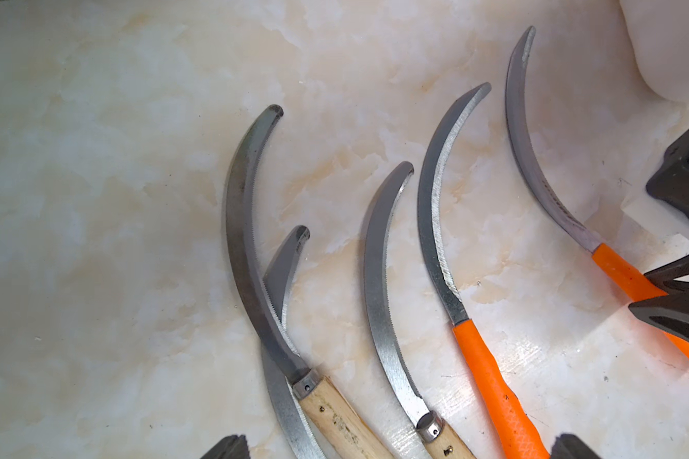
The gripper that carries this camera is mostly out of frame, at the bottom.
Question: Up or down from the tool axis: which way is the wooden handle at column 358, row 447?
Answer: down

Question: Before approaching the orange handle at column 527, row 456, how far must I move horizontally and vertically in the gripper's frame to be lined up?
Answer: right: 3.4 inches and down: 4.8 inches

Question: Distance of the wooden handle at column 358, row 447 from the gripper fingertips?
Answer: 4.7 inches

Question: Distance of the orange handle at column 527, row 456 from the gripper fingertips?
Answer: 6.9 inches

